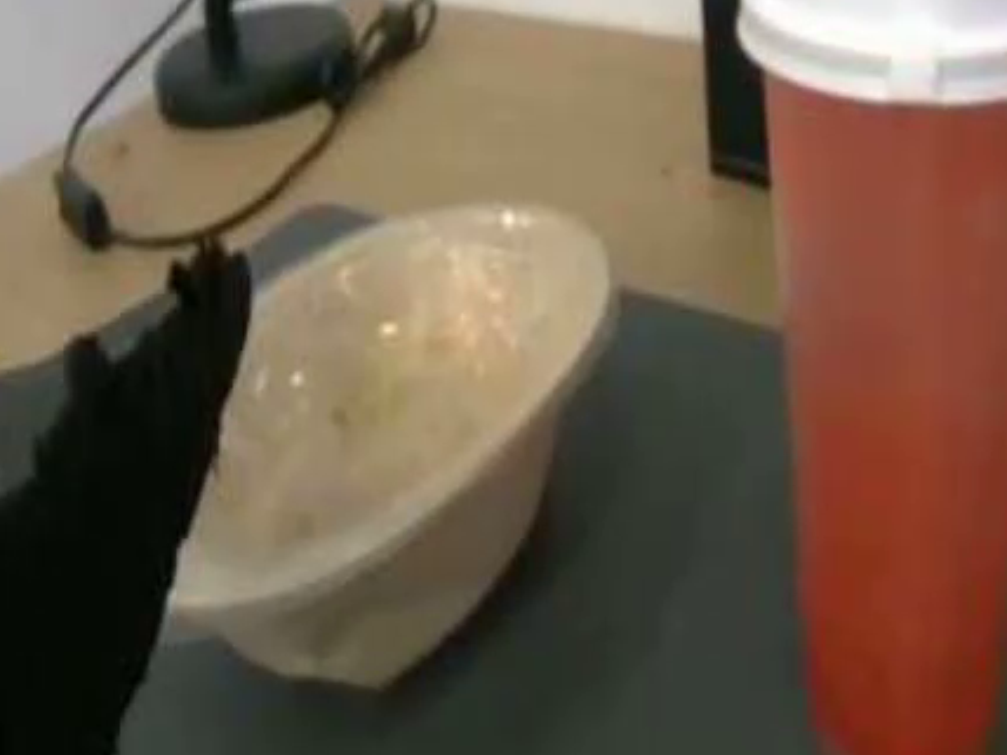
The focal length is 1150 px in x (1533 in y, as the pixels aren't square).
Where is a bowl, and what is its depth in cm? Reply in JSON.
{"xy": [419, 356], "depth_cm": 46.9}
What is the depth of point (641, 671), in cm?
37.5
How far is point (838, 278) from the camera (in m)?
0.267
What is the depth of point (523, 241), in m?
0.471
